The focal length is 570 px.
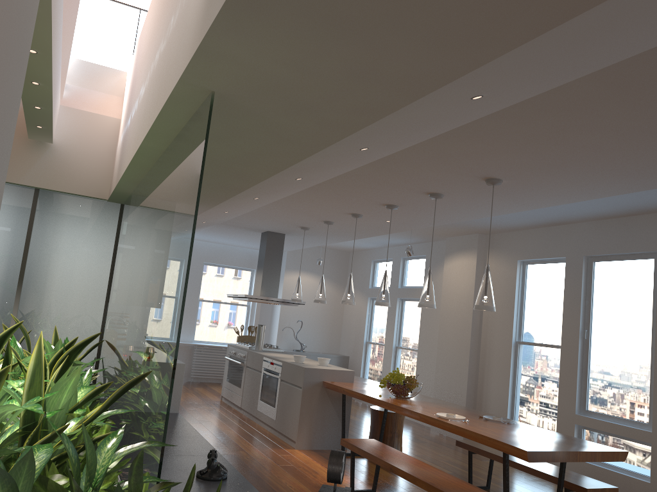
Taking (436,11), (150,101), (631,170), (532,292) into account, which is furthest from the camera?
(532,292)

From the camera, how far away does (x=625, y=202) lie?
206 inches

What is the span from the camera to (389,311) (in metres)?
9.54

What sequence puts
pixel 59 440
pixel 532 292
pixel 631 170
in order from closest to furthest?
pixel 59 440 < pixel 631 170 < pixel 532 292

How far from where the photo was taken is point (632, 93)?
262 centimetres

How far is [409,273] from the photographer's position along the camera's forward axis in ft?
30.5

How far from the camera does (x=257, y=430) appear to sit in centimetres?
659

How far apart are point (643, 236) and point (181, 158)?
4.68 meters

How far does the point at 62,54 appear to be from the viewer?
18.1 ft

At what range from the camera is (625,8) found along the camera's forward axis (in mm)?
1632

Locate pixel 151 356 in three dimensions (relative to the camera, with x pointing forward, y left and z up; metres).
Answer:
(2.80, 0.87, -0.54)

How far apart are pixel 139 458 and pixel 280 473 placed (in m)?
3.20

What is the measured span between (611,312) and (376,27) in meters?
5.08

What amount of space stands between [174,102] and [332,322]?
853 centimetres

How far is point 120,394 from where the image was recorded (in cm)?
243

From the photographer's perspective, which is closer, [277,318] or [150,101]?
[150,101]

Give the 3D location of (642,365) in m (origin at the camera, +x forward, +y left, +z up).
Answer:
(5.45, -3.01, -1.15)

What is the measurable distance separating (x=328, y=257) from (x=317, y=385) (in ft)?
16.8

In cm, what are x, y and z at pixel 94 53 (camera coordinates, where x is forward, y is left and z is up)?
(691, 284, 234)

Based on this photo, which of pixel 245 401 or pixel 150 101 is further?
pixel 245 401

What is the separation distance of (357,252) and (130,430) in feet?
26.5

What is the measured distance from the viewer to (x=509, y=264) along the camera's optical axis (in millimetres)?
7158
